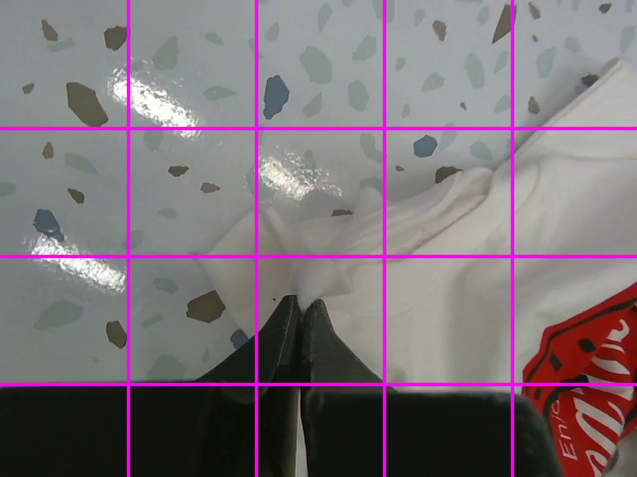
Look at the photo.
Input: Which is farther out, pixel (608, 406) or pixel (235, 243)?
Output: pixel (608, 406)
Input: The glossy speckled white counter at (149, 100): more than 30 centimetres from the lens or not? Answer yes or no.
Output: no
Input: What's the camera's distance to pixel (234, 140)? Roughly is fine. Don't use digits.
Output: nineteen centimetres
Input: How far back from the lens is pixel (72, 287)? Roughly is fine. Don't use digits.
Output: eighteen centimetres
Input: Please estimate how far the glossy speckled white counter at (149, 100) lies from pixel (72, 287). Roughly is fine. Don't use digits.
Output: nine centimetres
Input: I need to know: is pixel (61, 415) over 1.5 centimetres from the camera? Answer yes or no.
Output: yes
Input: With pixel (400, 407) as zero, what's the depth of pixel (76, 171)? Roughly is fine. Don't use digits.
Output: fourteen centimetres
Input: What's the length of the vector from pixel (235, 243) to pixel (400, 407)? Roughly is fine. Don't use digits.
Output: seventeen centimetres
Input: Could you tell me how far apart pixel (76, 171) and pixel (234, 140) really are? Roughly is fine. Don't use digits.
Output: seven centimetres
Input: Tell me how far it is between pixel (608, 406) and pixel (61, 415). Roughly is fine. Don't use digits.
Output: twenty-eight centimetres
